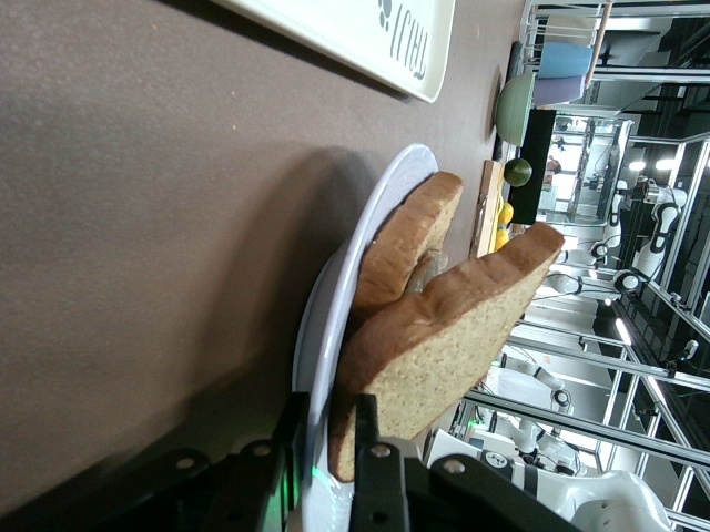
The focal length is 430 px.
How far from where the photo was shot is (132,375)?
0.366 ft

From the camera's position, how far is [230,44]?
0.123 metres

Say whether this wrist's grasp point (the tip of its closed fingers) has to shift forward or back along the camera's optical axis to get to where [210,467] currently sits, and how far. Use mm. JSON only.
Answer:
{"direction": "back", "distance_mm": 52}

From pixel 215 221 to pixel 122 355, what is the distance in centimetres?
4.7

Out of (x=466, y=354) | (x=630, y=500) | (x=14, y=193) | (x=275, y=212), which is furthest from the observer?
(x=630, y=500)

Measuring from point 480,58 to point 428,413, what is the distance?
0.481 metres

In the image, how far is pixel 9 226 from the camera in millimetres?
78

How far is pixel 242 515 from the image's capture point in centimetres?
8.6

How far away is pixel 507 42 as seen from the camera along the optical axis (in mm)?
781

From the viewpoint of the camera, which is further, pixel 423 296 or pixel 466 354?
pixel 466 354

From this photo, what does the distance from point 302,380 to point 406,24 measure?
0.211 metres

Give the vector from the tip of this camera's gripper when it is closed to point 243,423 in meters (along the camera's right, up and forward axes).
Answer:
(-0.034, 0.003, 0.003)

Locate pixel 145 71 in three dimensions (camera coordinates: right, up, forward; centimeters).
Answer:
(-4.9, 4.6, 9.9)

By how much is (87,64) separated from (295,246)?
0.104 meters

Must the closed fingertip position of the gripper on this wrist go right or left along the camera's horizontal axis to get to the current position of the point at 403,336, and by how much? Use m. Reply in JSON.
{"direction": "right", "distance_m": 0.026}

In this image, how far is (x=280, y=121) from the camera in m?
0.154

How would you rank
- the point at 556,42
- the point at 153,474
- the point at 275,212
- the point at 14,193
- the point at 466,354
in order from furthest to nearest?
the point at 556,42 → the point at 466,354 → the point at 275,212 → the point at 153,474 → the point at 14,193

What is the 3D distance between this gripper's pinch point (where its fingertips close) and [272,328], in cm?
4.7

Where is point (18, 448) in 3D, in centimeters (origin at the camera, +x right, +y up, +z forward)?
(-7.0, -3.6, 8.7)

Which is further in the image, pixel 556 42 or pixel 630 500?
pixel 556 42

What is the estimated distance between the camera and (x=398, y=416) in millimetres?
189

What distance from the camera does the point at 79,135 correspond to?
0.286ft

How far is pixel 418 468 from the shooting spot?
0.119 meters

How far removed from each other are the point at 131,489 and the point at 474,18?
1.673 feet

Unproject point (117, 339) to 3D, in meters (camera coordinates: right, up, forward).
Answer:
(-0.059, -0.017, 0.105)

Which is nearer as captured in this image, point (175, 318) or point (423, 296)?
point (175, 318)

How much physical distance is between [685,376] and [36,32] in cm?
218.9
